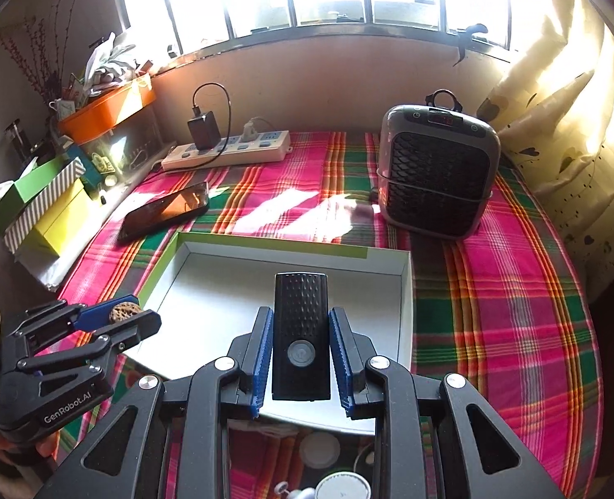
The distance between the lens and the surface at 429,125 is 18 cm.
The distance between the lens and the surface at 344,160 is 38 cm.
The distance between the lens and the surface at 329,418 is 16 cm.
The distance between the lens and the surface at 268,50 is 38 cm.
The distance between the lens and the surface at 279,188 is 34 cm.
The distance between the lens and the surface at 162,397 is 6 cm.
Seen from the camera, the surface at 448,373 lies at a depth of 16 cm.
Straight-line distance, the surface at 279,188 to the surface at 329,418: 28 cm.
